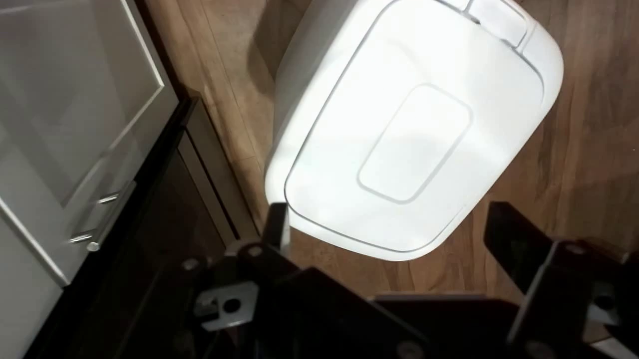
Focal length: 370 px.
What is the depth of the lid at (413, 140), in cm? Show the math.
Actual size ≈ 32.3 cm
Endpoints: (355, 239), (482, 27)
Apparent size = √((482 − 355)² + (239 − 27)²) = 247 px
Depth = focal length × actual size ÷ apparent size = 370 × 32.3 ÷ 247 = 48.4 cm
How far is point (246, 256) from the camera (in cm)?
11.2
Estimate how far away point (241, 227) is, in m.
1.008
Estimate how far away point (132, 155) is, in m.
0.558
